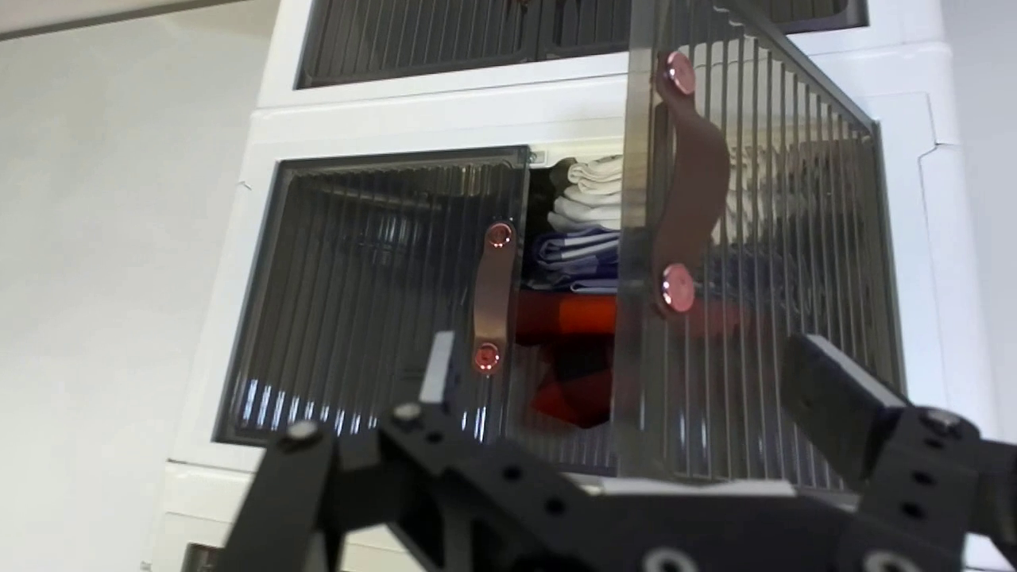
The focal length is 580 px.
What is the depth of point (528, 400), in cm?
43.8
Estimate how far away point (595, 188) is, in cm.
42.8
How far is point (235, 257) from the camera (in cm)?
41.1
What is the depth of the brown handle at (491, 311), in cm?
34.9
